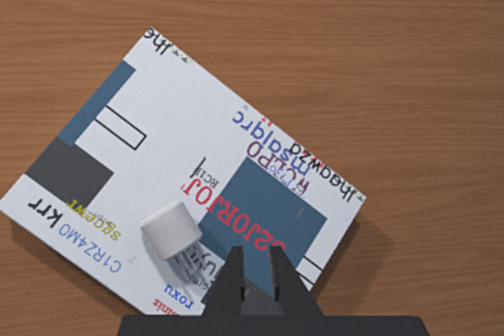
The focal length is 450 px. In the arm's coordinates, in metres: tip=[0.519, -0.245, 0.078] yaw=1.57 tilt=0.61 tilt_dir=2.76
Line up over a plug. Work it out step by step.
Plug: pixel (173, 235)
Going straight down, the gripper lands at: (204, 239)
Offset right in the image ≈ -0.025 m
Offset up in the image ≈ 0.004 m
Image right, in the arm's axes = (cos(yaw), sin(yaw)) = (cos(1.57), sin(1.57)) = (0.001, 1.000)
Image up, in the arm's axes = (-sin(yaw), cos(yaw)) = (-1.000, 0.001)
Move = offset right × image right + offset up × image up = -0.025 × (0.001, 1.000) + 0.004 × (-1.000, 0.001) = (-0.004, -0.025) m
Target = tip + move = (0.519, -0.245) + (-0.004, -0.025) = (0.515, -0.270) m
Distance to move = √((-0.004)² + (-0.025)²) = 0.025 m
Lined up already (within 0.02 m)? 0.025 ≥ 0.02, so no
